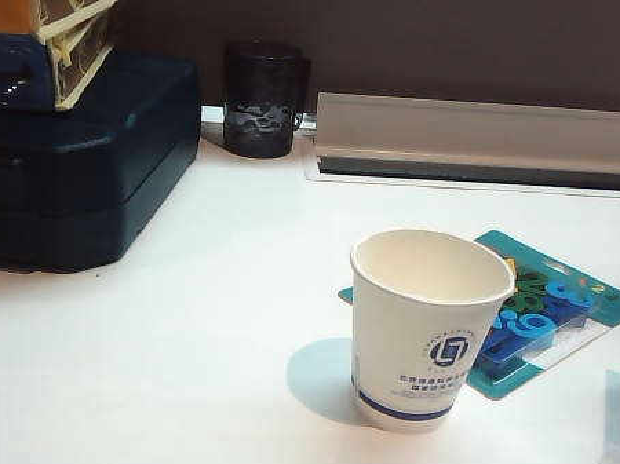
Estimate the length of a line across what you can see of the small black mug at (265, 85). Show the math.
True size ≈ 11.5 cm
Opposite edges: (264, 157), (266, 42)
Apparent size = √((266 − 264)² + (157 − 42)²) = 115 px
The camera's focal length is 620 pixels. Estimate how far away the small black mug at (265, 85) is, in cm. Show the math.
Depth = focal length × true size ÷ apparent size = 620 × 11.5 ÷ 115 = 62.0 cm
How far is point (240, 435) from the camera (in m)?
0.307
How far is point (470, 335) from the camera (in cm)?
28.0
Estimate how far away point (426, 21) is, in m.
0.652
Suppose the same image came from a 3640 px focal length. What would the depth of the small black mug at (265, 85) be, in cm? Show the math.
Depth = focal length × true size ÷ apparent size = 3640 × 11.5 ÷ 115 = 364.0 cm
